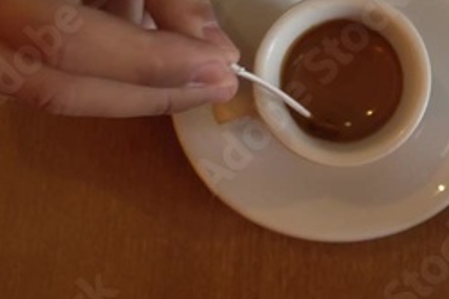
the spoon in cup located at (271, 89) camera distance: 43.9cm
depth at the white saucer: 46.6cm
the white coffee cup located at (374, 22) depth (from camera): 45.2cm
